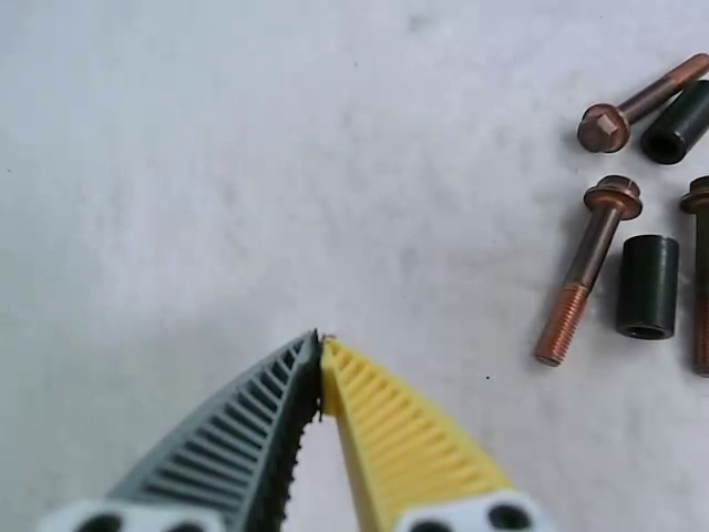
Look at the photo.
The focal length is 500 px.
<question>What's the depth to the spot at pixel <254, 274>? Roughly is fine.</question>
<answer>19 centimetres</answer>
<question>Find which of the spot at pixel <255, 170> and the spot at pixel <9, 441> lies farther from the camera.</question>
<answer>The spot at pixel <255, 170></answer>
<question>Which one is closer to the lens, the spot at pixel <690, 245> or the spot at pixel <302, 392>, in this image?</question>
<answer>The spot at pixel <302, 392></answer>
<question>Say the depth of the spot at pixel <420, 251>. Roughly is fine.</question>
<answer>19 centimetres</answer>
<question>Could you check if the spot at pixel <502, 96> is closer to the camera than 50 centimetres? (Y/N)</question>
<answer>Y</answer>
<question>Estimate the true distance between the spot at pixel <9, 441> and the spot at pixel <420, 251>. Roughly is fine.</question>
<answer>16 centimetres</answer>
